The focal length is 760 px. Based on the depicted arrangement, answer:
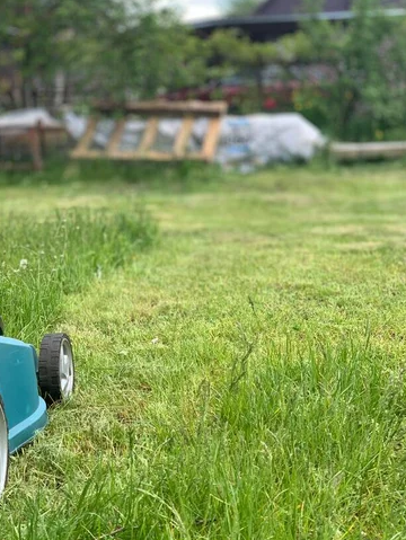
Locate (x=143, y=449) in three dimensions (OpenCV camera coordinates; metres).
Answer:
(-0.17, 0.50, 2.14)

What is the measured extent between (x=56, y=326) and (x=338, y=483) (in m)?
1.94

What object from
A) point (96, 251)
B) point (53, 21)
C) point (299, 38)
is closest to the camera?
point (96, 251)

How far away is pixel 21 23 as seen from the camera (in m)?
11.7

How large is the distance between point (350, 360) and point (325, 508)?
81cm

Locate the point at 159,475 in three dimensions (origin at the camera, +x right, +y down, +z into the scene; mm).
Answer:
(-107, 506, 1872)

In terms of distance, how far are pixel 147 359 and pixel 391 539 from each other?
1.54 m

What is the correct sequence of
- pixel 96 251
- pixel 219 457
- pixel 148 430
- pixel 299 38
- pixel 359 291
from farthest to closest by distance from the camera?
pixel 299 38
pixel 96 251
pixel 359 291
pixel 148 430
pixel 219 457

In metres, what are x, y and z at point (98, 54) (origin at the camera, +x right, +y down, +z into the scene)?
(-1.60, -3.30, 11.81)

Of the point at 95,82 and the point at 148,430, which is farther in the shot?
the point at 95,82

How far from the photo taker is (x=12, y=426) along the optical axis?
2.17 metres

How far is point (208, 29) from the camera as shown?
74.4ft

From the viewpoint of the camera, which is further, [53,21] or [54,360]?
[53,21]

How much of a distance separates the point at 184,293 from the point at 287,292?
53cm

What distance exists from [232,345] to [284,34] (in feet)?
70.5

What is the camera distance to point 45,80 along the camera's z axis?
41.6ft

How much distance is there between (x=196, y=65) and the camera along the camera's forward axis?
1282cm

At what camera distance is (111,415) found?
8.15 ft

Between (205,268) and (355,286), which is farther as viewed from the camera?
(205,268)

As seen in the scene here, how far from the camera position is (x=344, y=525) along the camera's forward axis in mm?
1728

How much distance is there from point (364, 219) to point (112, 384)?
4.37 metres

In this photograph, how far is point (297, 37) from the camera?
15171mm

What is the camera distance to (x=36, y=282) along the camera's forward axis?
138 inches
